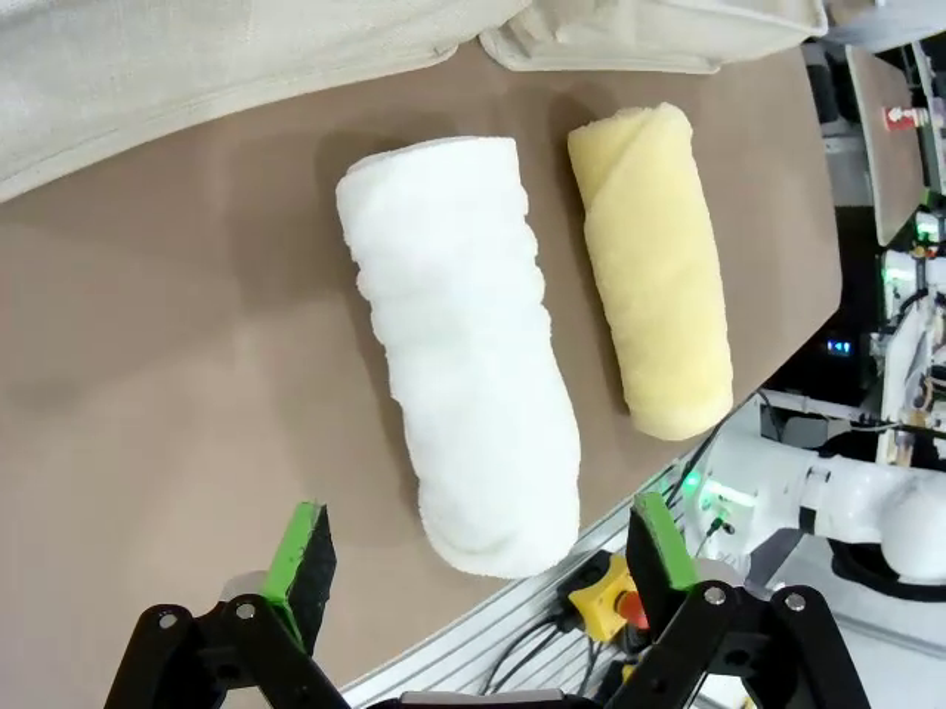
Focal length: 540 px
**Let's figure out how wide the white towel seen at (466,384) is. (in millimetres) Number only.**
75

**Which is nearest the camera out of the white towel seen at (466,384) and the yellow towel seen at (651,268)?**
white towel

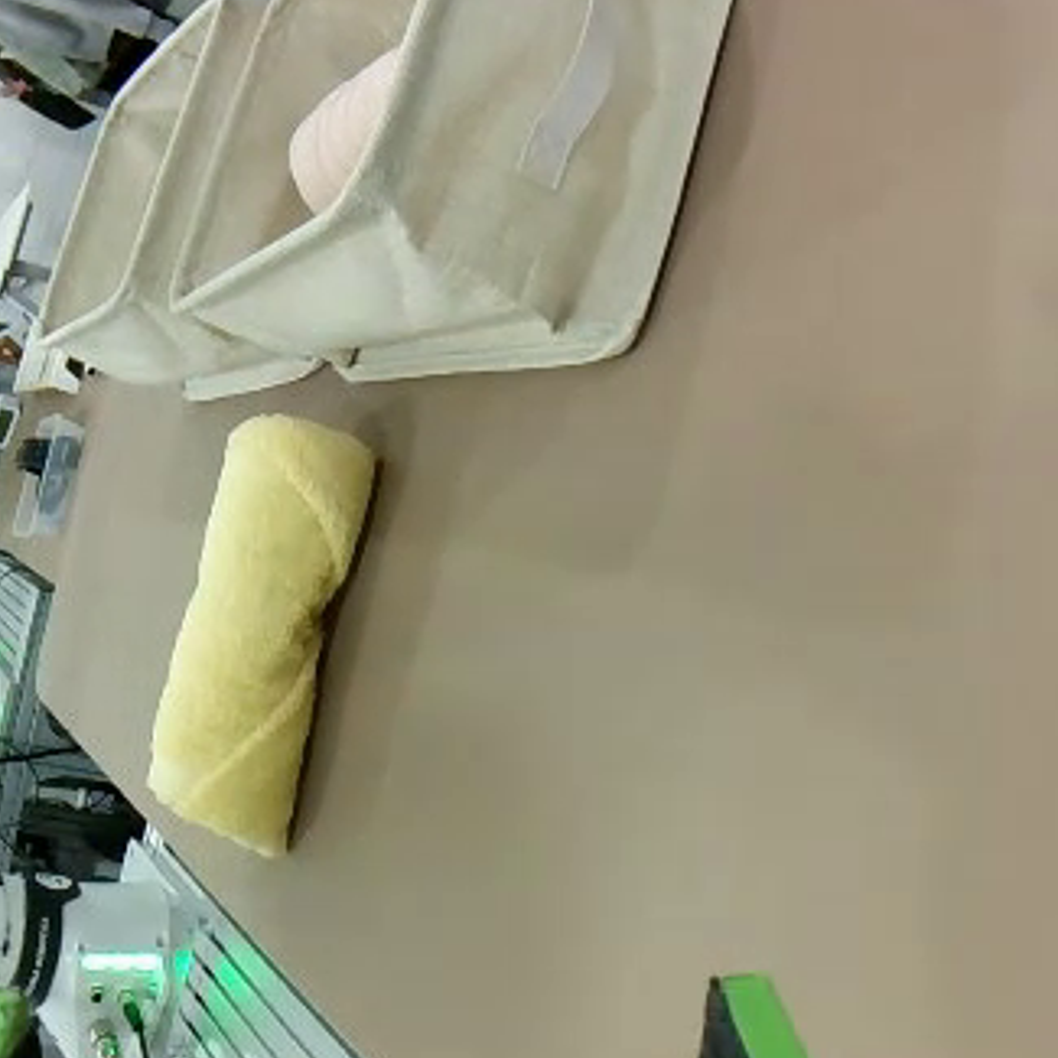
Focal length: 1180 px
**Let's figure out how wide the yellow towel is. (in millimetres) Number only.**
72

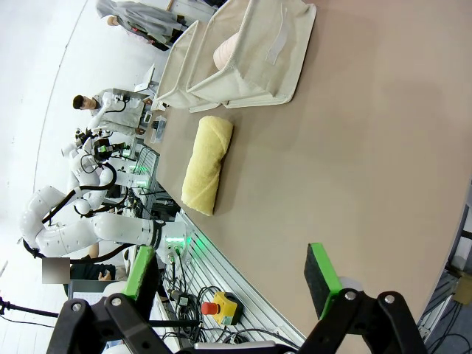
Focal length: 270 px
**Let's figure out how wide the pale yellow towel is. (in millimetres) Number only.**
72

